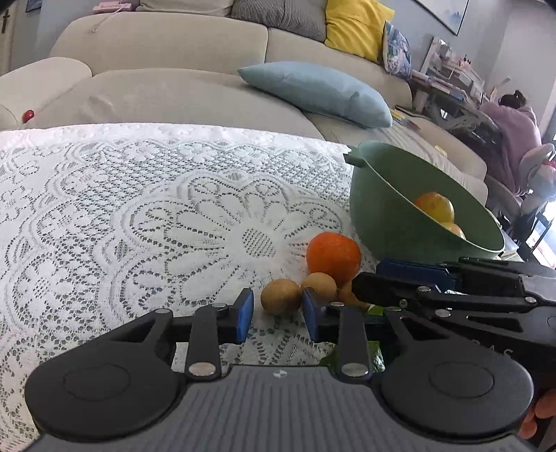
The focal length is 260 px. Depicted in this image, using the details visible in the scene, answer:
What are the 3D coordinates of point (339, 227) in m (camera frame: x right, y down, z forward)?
(0.064, -0.006, 0.274)

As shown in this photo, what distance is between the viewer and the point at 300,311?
0.585ft

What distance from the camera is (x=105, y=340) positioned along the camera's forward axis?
6.4 centimetres

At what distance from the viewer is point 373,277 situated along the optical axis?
14.0cm

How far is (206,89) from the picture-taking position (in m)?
0.557

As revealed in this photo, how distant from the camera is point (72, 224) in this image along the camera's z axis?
0.172m

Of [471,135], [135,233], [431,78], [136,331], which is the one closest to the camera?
[136,331]

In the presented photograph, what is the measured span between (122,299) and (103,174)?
0.167 metres

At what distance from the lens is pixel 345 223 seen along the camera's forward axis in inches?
11.17

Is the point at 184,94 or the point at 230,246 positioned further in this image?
the point at 184,94

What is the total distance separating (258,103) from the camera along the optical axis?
576 mm

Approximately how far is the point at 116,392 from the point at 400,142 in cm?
88.8

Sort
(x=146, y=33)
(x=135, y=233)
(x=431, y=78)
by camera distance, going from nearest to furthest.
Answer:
1. (x=135, y=233)
2. (x=146, y=33)
3. (x=431, y=78)

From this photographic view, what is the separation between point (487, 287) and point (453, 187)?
0.733 ft

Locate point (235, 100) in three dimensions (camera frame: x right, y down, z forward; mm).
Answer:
(-103, -307, 543)

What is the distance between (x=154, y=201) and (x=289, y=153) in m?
0.231

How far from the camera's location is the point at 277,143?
41.2 cm

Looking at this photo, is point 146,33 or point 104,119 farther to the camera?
point 146,33

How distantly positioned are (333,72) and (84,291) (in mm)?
809

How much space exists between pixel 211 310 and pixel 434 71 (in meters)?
2.111

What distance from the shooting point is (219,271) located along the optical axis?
0.616 feet

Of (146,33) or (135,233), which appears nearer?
(135,233)

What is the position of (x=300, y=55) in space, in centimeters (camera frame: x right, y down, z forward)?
(9.8, -83.5, 101.7)
